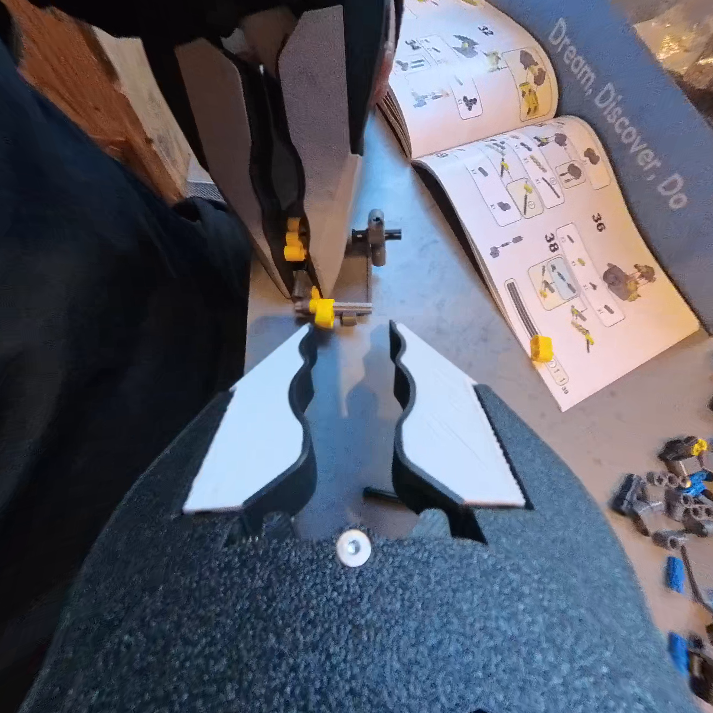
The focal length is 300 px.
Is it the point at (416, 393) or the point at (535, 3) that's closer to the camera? the point at (416, 393)
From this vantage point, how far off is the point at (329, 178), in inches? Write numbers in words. five inches
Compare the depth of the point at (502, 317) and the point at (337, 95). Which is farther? the point at (502, 317)
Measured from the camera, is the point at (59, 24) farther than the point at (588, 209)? yes
